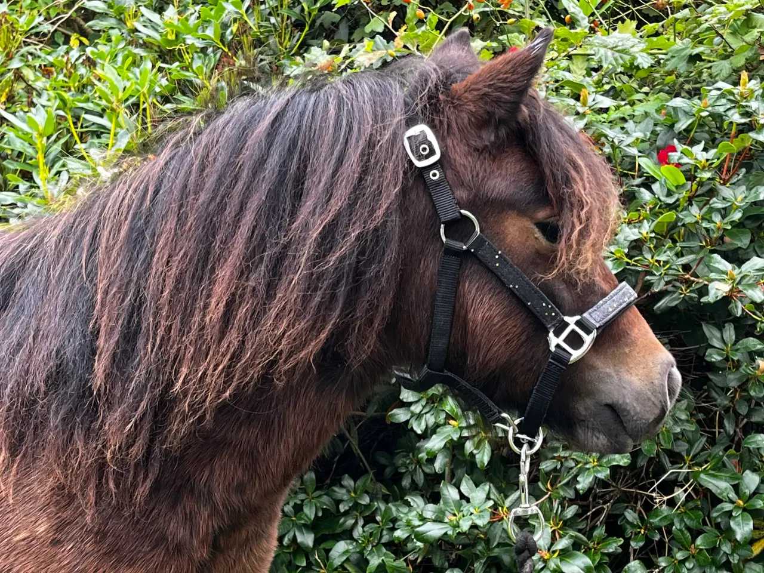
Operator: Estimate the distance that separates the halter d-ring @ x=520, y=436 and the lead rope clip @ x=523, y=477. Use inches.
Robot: 1.7 in
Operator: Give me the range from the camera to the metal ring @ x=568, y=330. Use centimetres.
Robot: 84.9 cm
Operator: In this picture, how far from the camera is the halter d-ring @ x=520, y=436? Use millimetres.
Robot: 918 mm
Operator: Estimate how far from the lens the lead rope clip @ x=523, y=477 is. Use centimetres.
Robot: 89.6 cm
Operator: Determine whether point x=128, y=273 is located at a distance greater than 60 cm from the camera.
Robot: yep
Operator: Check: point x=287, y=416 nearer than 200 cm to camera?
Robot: yep
